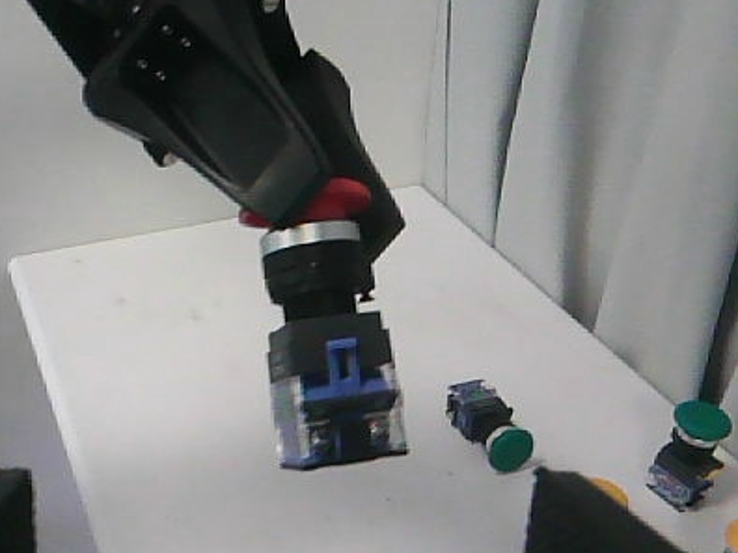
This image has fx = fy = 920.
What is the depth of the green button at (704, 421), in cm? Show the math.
Actual size ≈ 3.8 cm
Edge pixels: (675, 421), (731, 421)
Size in the image = 731 - 675 = 56 px
Depth = focal length × actual size / size in the image = 920 × 3.8 / 56 = 62.4 cm
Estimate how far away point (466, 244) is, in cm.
98.0
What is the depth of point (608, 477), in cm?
71.3
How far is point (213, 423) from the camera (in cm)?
75.2
